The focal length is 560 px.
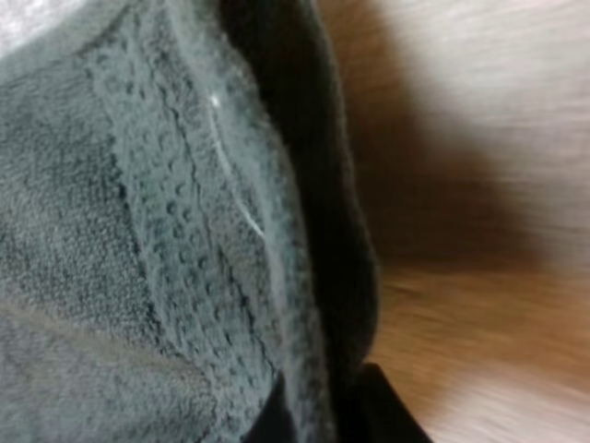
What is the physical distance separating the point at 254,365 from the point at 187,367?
24mm

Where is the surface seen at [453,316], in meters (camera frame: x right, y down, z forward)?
(0.036, 0.021, 0.136)

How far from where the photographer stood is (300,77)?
11.5 cm

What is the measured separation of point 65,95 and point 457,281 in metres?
0.110

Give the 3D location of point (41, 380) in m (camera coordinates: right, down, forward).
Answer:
(-0.083, 0.048, 0.181)

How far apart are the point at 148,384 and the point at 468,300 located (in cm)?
9.5

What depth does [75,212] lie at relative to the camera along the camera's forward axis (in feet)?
0.504

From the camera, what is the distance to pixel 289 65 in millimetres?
115

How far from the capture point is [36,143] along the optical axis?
0.498 ft

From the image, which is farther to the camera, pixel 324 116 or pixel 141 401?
pixel 141 401

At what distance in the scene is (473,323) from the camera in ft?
0.442

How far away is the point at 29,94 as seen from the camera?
151 millimetres

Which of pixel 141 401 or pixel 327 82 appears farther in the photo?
pixel 141 401

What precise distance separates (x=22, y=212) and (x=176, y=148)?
5.4 centimetres

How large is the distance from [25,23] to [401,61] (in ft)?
0.322

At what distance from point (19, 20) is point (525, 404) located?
0.530ft

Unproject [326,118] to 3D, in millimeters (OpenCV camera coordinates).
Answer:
(5, -23, 115)

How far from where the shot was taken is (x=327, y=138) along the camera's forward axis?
4.54 inches

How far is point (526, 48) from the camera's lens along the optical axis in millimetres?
110

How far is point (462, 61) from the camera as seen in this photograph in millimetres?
115
